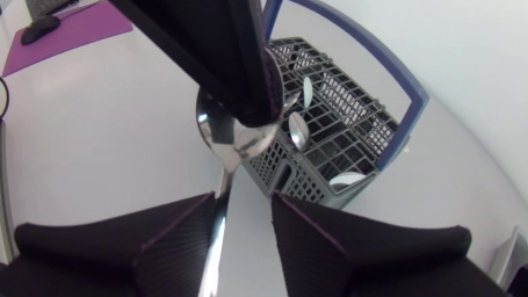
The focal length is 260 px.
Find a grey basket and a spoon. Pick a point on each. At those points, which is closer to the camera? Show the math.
Grey basket: pixel (352, 124), depth ≈ 27.3 cm
Spoon: pixel (297, 124), depth ≈ 23.7 cm
Comparison: 23.7 < 27.3
Answer: spoon
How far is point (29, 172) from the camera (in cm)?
29.1
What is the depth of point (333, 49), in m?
0.604
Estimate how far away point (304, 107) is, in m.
0.273
